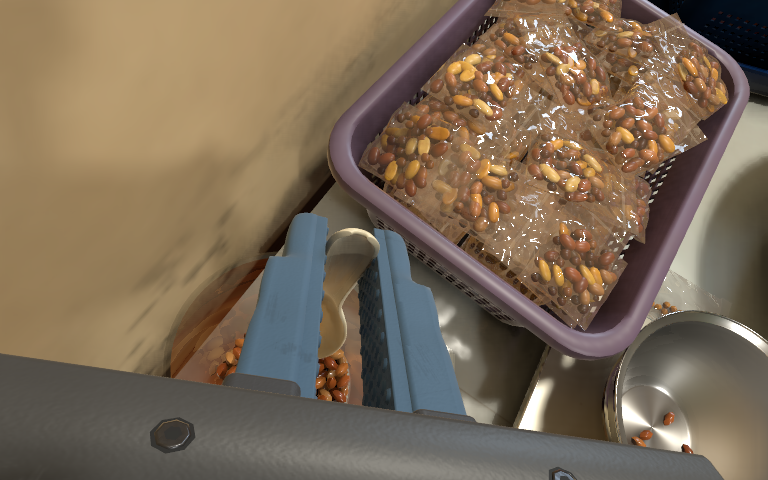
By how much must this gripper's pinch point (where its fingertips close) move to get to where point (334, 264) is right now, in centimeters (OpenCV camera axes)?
(-0.3, 0.5, -0.4)

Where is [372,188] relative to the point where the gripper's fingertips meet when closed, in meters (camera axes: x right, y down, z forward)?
(0.005, -0.037, 0.163)

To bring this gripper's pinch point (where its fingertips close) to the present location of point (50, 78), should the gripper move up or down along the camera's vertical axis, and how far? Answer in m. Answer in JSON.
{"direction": "up", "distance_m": 0.052}

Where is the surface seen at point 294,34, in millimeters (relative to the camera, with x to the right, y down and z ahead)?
(-49, -112, 258)

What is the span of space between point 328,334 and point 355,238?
140 mm

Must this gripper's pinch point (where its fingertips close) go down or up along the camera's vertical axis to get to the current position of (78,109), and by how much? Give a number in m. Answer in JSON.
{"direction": "up", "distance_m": 0.047}

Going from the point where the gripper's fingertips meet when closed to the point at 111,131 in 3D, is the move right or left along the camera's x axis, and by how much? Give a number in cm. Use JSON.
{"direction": "left", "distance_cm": 9.0}

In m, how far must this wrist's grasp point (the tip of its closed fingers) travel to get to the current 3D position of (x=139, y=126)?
0.106

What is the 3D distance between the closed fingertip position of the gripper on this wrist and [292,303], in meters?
0.051

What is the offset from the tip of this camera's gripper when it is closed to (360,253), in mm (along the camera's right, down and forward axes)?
(6, 1, -16)

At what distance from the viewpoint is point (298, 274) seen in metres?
0.112

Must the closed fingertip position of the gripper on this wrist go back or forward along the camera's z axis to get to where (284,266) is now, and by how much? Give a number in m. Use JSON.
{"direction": "back", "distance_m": 0.038}

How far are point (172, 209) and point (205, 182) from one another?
0.082ft

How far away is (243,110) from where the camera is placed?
258 mm

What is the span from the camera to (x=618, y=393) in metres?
0.299

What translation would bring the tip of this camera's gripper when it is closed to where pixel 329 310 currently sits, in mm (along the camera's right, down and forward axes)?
(-14, 32, 86)

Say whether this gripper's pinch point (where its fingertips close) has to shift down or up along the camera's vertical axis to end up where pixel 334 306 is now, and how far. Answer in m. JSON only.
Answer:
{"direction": "down", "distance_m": 0.029}

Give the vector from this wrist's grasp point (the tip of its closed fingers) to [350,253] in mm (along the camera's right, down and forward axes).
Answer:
(3, 1, -14)

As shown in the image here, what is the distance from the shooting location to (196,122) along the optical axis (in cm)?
22.5
